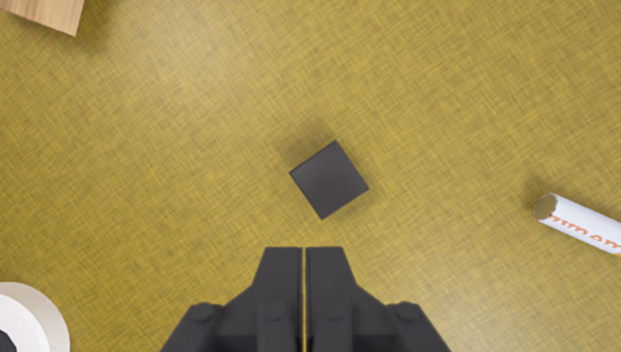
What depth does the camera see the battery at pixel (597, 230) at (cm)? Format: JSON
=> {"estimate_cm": 19.4}
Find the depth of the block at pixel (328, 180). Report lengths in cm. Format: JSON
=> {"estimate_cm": 20.1}
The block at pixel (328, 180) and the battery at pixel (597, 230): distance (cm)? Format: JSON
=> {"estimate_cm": 15.3}
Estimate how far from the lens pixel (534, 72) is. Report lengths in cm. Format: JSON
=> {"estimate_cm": 20.4}
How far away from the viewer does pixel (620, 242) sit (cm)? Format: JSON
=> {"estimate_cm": 19.4}
